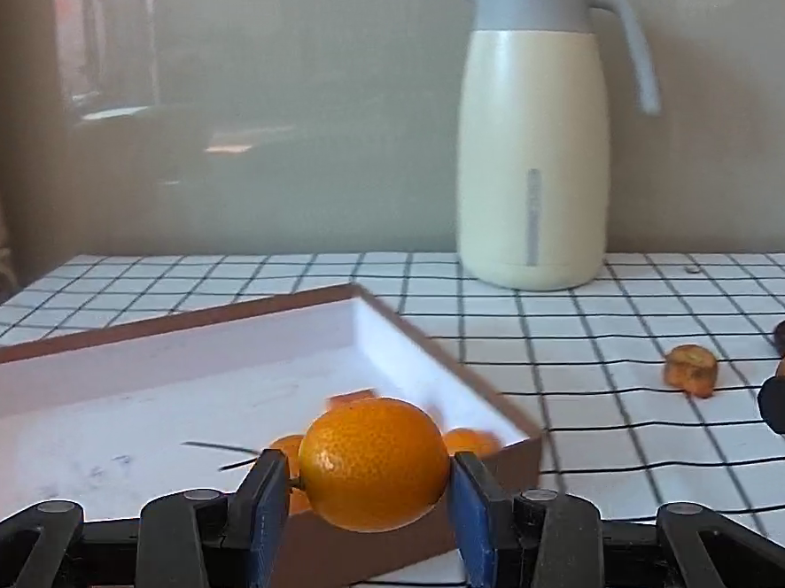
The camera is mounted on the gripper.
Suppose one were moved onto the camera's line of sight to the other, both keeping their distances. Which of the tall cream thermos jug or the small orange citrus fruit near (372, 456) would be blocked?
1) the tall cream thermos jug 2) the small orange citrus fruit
1
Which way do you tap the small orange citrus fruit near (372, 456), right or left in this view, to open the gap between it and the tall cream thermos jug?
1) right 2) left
2
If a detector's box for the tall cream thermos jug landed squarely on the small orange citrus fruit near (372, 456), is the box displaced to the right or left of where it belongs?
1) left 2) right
1
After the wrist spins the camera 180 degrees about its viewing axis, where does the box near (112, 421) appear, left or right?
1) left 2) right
2
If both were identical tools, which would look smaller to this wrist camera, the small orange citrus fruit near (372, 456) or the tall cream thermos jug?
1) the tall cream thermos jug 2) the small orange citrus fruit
1
